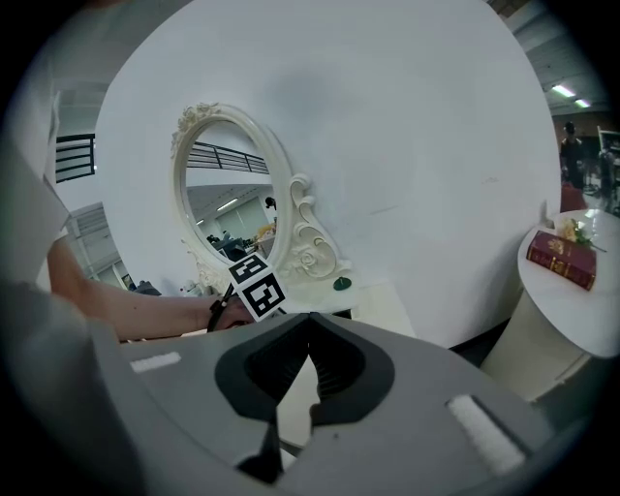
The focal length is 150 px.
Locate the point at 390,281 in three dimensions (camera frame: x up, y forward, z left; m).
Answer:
(-0.133, 0.470, -0.282)

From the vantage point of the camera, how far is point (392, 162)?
33.0 cm

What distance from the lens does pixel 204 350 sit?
0.052 m

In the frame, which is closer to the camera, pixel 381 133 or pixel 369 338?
pixel 369 338

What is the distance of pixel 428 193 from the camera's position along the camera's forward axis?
342 millimetres

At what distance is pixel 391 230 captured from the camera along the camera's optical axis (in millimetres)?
413

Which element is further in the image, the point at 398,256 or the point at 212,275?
the point at 212,275

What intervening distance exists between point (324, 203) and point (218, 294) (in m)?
0.644

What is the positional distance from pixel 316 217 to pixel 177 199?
59.9 cm

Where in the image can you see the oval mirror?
[218,194]

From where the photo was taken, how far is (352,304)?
345mm

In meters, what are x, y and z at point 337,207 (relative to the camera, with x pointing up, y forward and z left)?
(0.102, 0.408, -0.077)

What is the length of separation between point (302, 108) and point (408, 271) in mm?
601

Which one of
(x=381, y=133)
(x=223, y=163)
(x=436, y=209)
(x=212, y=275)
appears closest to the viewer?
(x=381, y=133)

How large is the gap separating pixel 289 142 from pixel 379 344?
447 millimetres

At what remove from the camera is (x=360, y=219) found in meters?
0.414

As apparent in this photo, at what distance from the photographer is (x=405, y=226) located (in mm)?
399

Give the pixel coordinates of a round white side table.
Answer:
(573, 321)

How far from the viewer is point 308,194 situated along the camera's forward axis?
401 millimetres
